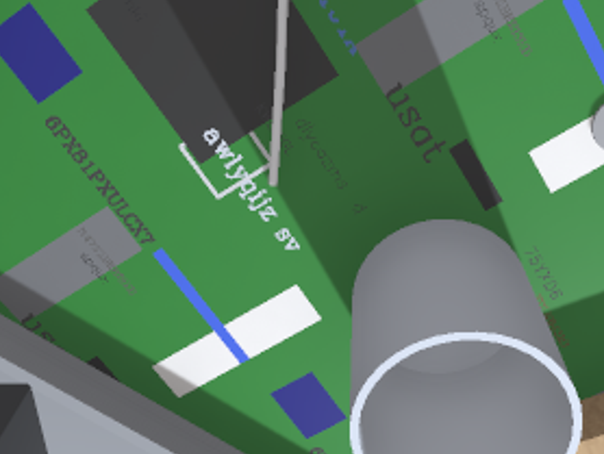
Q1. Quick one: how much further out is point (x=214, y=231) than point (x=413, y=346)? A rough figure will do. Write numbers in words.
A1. ninety-four millimetres

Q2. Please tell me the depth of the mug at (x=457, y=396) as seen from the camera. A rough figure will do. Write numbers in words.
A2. three hundred forty-two millimetres

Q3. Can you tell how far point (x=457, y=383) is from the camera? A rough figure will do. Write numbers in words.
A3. three hundred fifty-one millimetres

